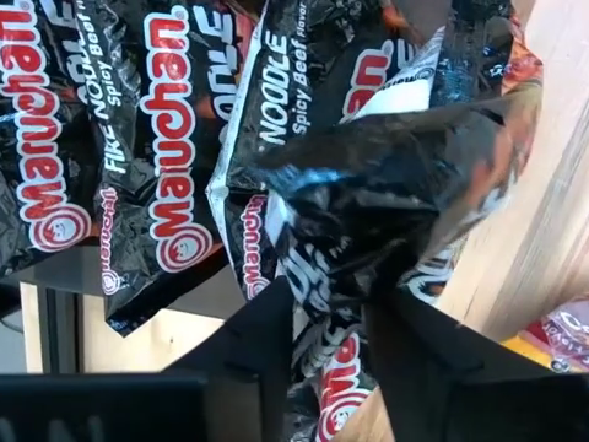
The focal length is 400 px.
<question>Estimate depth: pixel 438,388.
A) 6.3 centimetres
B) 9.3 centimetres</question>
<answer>A) 6.3 centimetres</answer>
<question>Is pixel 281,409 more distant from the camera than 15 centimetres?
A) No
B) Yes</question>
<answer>A) No</answer>
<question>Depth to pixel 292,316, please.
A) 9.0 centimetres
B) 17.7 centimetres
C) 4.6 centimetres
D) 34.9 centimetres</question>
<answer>A) 9.0 centimetres</answer>
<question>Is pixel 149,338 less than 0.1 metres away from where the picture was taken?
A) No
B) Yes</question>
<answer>A) No</answer>
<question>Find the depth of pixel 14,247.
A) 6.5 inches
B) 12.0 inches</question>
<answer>A) 6.5 inches</answer>
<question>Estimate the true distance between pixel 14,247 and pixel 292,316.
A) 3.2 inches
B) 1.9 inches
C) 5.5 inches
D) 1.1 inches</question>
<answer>C) 5.5 inches</answer>
